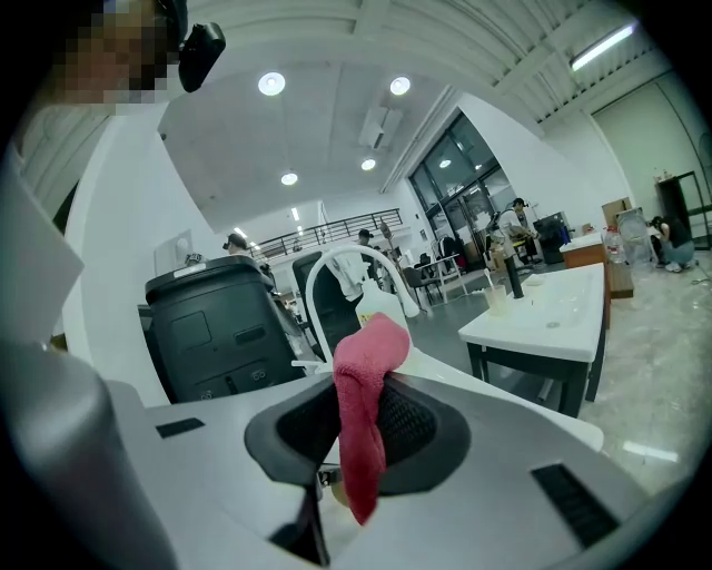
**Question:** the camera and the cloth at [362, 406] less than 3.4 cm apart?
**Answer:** No.

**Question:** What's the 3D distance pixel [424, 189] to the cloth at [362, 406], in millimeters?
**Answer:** Roughly 6995 mm.

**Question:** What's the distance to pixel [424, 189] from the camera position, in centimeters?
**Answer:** Roughly 548.6 cm.

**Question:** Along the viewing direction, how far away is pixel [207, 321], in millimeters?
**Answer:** Roughly 524 mm.

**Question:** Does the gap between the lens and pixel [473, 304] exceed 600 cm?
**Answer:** No.

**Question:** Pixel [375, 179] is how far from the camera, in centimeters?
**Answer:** Roughly 626.4 cm.

